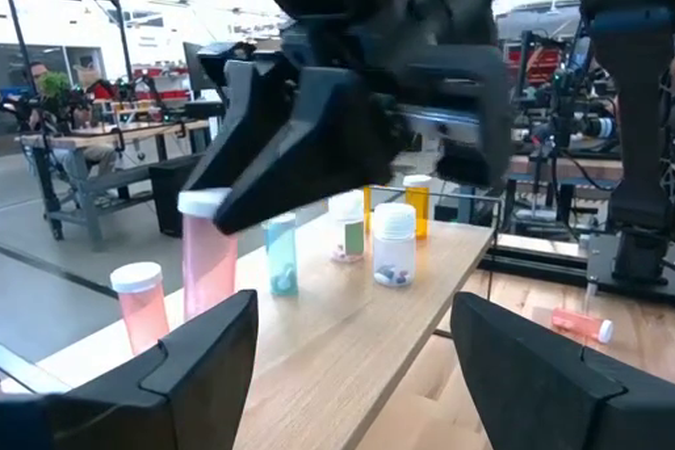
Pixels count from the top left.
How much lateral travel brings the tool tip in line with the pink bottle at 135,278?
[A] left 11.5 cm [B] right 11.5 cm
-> [A]
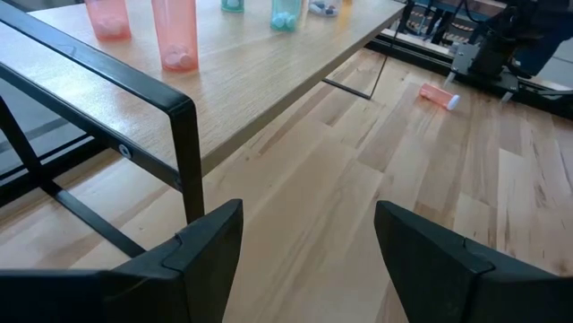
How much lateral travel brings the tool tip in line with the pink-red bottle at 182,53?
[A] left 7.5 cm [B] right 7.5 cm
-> [A]
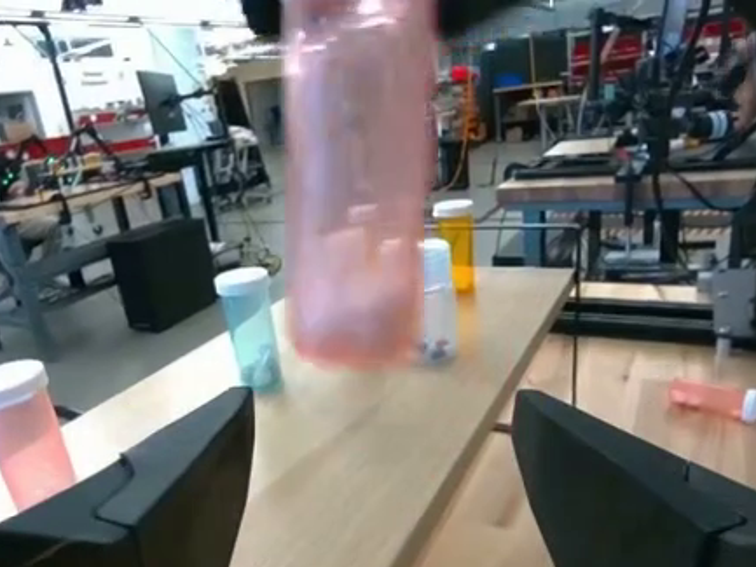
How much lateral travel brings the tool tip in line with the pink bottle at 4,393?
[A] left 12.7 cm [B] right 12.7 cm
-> [A]
